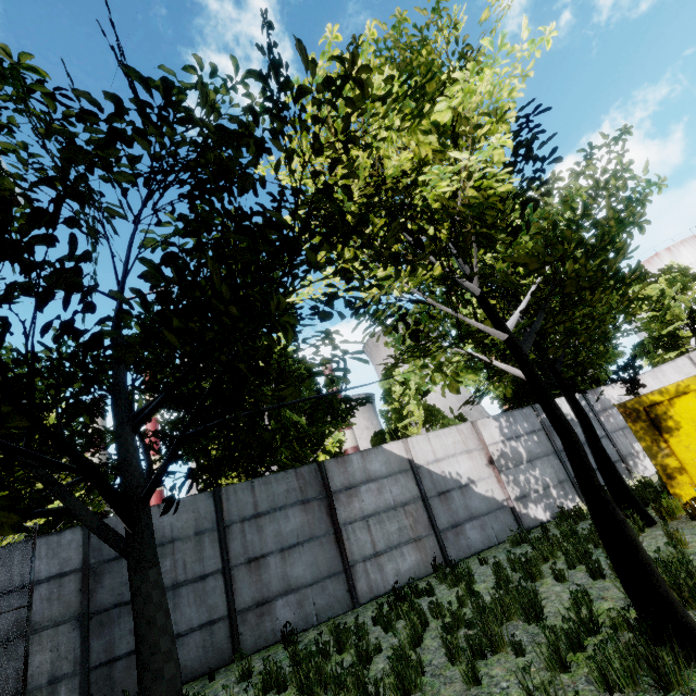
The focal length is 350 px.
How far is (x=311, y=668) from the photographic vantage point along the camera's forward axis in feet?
17.1

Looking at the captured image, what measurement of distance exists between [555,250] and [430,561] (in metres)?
8.92

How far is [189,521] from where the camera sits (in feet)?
28.6

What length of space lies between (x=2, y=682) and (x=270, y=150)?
9.96m

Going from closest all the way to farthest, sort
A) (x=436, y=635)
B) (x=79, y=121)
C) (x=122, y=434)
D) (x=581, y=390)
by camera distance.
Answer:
(x=79, y=121), (x=122, y=434), (x=436, y=635), (x=581, y=390)

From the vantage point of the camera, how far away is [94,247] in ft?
17.6

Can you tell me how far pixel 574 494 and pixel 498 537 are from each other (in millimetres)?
3676

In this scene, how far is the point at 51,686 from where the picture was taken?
22.7 ft

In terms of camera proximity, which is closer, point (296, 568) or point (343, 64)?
point (343, 64)

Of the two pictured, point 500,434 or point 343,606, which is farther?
point 500,434

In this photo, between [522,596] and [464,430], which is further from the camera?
[464,430]

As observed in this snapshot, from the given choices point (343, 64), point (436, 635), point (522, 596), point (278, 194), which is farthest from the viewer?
point (436, 635)

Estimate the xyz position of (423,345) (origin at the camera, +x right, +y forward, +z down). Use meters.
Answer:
(1.13, 5.20, -0.04)

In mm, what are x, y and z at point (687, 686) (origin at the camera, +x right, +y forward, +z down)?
(2934, 3004, 2924)

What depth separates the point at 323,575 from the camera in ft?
29.5

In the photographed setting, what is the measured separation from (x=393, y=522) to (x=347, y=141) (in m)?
10.1

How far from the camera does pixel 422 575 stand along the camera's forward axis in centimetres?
966

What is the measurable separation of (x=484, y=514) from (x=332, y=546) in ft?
16.4

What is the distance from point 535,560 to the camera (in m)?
7.60

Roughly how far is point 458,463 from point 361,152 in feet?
34.4

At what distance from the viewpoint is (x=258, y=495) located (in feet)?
30.8

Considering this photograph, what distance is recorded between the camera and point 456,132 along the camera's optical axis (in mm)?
4254

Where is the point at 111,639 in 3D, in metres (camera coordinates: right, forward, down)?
(-5.04, 7.41, 6.22)
